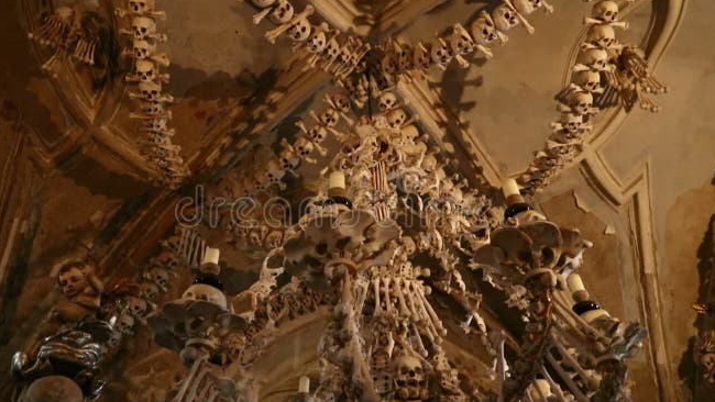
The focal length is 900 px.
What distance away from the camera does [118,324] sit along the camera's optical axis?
3.82 metres

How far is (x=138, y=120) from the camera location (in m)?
4.53

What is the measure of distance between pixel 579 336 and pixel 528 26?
1.44m

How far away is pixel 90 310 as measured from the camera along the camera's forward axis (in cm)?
312

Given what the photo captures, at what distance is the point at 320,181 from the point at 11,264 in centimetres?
165

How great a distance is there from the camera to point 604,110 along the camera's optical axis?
4.51 metres

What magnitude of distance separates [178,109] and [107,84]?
392mm

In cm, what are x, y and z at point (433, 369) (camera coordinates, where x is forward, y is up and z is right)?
(317, -59, 27)

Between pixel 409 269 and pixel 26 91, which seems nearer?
pixel 409 269

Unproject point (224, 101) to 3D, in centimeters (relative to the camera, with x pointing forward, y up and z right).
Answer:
(454, 50, -67)

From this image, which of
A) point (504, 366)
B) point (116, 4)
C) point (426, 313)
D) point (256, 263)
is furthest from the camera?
point (256, 263)

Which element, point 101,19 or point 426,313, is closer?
point 426,313

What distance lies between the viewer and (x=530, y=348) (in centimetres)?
244

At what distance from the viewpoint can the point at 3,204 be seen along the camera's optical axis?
4.59 meters

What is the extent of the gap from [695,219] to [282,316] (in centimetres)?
223

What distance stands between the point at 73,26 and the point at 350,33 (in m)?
1.36

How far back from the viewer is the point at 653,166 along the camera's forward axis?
4724mm

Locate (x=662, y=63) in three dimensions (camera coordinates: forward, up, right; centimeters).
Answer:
(433, 66, 146)

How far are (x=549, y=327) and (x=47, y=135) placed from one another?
312 cm

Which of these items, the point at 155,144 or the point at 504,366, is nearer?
the point at 504,366

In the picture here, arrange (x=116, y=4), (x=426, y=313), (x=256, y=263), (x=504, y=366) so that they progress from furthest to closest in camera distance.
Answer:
(x=256, y=263) → (x=116, y=4) → (x=426, y=313) → (x=504, y=366)

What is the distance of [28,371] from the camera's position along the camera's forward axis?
251cm

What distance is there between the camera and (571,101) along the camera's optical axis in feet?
12.3
